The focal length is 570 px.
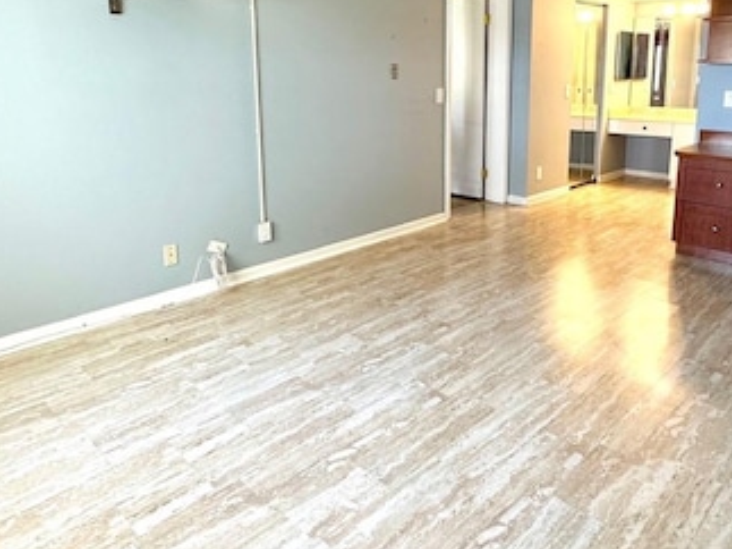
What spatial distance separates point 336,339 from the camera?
3160 millimetres

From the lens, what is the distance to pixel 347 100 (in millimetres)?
4209

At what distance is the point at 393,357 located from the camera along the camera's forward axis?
9.65ft

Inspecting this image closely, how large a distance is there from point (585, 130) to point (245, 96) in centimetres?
479

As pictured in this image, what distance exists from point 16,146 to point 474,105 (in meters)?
4.22

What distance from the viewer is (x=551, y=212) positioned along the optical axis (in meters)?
5.61

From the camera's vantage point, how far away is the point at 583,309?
336 centimetres

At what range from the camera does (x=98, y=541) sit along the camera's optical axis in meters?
1.99

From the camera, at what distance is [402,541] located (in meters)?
1.88

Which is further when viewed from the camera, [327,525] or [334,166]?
[334,166]

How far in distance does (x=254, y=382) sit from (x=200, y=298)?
44.5 inches

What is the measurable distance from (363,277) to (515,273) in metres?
1.06

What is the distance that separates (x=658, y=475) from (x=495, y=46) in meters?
4.54

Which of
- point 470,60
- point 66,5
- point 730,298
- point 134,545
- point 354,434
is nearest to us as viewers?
point 134,545

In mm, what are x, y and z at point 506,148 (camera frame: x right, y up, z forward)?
(1490, 1339, 5756)

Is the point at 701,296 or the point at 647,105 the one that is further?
the point at 647,105

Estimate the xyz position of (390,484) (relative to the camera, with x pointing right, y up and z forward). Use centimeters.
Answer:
(10, -68, 211)

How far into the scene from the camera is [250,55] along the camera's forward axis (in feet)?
11.7

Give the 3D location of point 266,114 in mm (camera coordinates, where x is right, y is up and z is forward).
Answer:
(-652, 1090, 3779)

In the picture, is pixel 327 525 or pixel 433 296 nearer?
pixel 327 525

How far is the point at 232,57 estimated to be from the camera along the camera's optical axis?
3504mm

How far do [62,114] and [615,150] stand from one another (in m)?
6.39

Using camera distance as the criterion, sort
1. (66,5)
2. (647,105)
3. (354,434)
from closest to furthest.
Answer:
(354,434) < (66,5) < (647,105)
